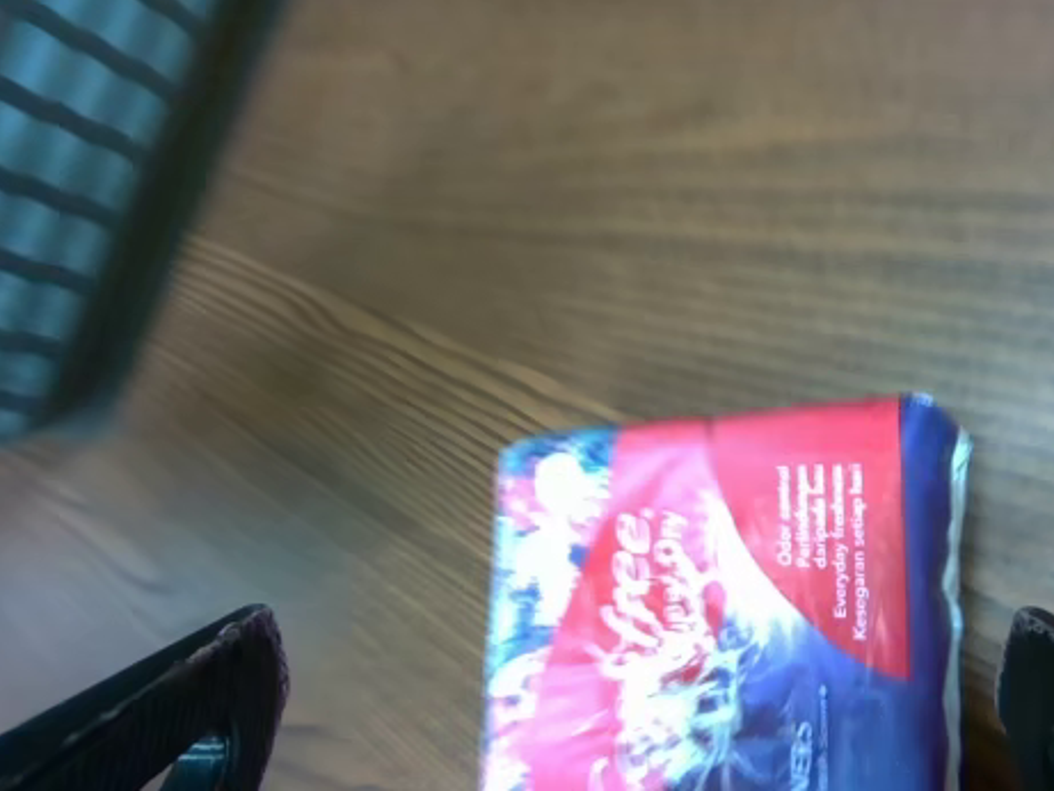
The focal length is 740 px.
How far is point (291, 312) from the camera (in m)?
0.36
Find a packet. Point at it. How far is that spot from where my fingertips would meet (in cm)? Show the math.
Where the fingertips would meet: at (636, 648), depth ≈ 9.5 cm
Packet: at (728, 586), depth ≈ 17.5 cm
Ahead = object depth − fingertip depth = 17.5 − 9.5 = 8.0 cm
Right of the fingertips ≈ 2.1 cm
Down from the fingertips ≈ 1.5 cm
Total distance = √(ahead² + right² + down²) = √(8.0² + 2.1² + 1.5²) = 8.4 cm
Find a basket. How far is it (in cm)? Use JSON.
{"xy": [51, 174], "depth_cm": 34.5}
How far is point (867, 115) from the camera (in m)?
0.25
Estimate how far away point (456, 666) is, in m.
0.27
